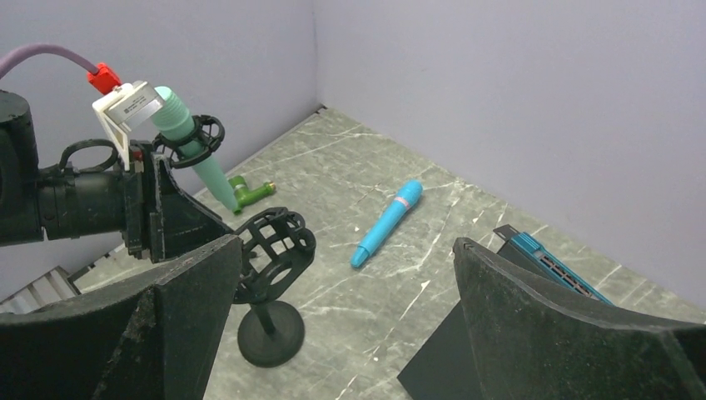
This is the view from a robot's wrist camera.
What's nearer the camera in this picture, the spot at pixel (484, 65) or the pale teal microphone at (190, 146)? the pale teal microphone at (190, 146)
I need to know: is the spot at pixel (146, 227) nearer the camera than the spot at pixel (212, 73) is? yes
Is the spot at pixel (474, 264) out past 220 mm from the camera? no
